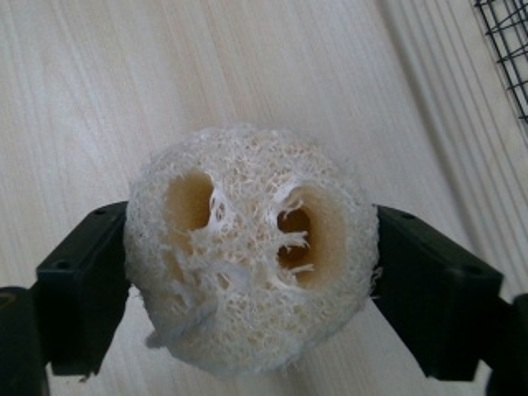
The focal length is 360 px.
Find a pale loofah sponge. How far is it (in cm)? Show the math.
Location: (253, 223)
Edges: (250, 127), (250, 372)
Apparent span = 372 - 127 = 245 px
Real span ≈ 5.1 cm
Distance from the camera = focal length × real span / apparent span = 360 × 5.1 / 245 = 7.5 cm
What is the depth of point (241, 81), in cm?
16.4
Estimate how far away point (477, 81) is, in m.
0.154
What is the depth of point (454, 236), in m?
0.153
